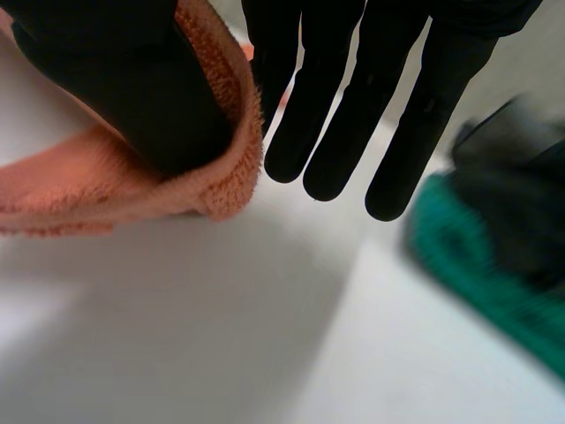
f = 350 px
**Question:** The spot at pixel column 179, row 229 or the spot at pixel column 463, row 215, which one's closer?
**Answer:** the spot at pixel column 179, row 229

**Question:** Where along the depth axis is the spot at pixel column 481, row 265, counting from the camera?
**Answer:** about 20.1 centimetres

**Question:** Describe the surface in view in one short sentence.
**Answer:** The surface is smooth and white.

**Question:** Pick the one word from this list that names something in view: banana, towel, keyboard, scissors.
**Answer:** Towel

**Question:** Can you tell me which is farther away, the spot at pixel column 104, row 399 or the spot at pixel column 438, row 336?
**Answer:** the spot at pixel column 438, row 336

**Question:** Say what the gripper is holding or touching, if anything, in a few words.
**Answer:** A fuzzy orange cloth

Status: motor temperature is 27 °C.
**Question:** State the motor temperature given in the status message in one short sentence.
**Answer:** The motor temperature is 27 °C.

